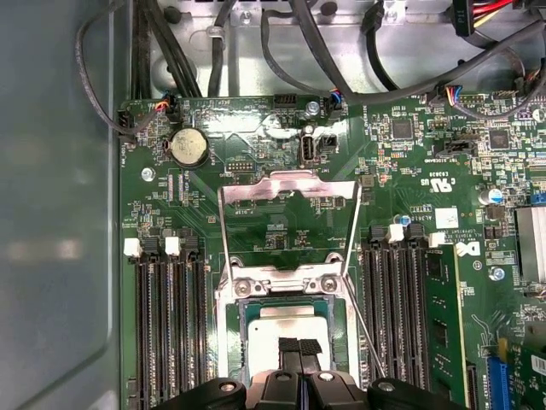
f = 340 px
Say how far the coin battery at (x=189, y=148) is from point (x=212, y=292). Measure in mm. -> Roughly 80 mm.
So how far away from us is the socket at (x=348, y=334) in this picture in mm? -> Maybe 184 mm.
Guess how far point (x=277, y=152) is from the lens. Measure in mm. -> Roughly 193 mm from the viewpoint.
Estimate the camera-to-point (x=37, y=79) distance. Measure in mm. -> I'd estimate 125 mm.
